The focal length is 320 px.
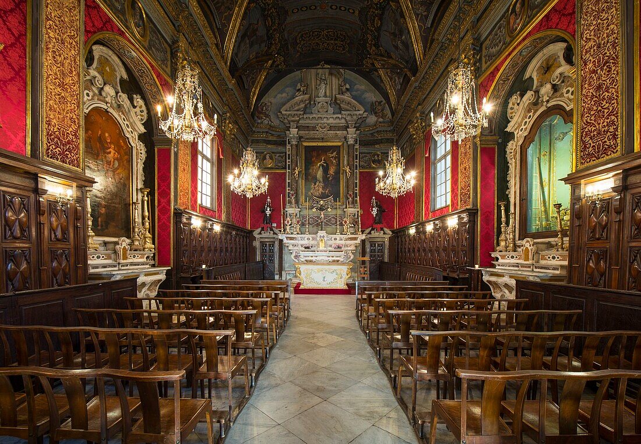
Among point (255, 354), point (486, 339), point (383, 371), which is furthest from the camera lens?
point (255, 354)

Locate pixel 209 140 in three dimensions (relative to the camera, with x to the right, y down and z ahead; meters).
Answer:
(-4.19, -3.08, 12.07)

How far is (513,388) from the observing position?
13.0 feet

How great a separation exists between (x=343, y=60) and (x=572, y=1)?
13.0m

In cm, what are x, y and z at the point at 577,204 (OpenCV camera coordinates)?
(415, -28, 516)

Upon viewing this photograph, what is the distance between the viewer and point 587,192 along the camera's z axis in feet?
16.4

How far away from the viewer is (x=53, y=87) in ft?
16.4

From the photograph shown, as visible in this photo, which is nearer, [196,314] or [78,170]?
[196,314]

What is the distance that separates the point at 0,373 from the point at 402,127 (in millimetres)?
16172

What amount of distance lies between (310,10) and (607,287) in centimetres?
1481

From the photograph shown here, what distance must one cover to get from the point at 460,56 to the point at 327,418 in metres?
9.20

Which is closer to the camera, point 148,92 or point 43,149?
point 43,149

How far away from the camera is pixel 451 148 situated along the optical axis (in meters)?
10.5

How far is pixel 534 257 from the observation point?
657 centimetres

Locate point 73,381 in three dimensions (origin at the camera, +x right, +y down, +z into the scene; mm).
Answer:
(-1423, 919, 1841)

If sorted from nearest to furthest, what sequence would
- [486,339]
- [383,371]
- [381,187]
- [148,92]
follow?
[486,339] < [383,371] < [148,92] < [381,187]

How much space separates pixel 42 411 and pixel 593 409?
3.71m

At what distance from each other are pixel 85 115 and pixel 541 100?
33.3ft

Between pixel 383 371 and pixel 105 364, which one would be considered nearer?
pixel 105 364

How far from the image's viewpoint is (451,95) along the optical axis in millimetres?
6305

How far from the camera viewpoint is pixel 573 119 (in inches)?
237

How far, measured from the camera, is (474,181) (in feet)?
28.5

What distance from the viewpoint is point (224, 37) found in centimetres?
1191
